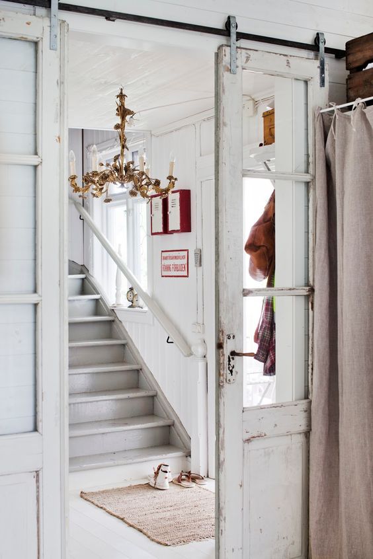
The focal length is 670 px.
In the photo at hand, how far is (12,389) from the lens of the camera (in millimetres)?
2412

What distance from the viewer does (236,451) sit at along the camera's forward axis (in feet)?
9.07

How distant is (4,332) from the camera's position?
240 cm

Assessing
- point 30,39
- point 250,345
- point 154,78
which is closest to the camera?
point 30,39

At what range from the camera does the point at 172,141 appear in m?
5.14

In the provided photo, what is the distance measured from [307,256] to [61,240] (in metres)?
1.15

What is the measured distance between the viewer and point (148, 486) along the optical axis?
448cm

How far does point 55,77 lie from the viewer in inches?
95.5

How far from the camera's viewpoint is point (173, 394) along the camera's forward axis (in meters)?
5.17

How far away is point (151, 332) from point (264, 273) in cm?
267

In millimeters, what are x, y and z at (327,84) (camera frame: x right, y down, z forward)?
(639, -881, 3021)

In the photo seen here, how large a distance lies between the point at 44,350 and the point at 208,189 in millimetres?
2552

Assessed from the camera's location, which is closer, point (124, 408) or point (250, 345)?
point (250, 345)

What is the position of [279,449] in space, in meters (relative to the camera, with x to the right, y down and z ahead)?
(0.40, 0.74, 2.88)

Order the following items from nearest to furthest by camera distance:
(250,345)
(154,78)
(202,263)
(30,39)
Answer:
(30,39)
(250,345)
(154,78)
(202,263)

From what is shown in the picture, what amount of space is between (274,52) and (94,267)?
422 cm

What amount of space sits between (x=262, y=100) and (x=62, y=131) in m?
0.94

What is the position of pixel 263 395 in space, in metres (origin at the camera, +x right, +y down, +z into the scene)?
(0.33, 0.50, 2.88)

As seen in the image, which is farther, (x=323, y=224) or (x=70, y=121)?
(x=70, y=121)

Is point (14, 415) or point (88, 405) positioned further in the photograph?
point (88, 405)

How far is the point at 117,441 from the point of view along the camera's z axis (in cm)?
488

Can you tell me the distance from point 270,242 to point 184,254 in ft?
6.88

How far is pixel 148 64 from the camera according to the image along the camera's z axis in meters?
3.68
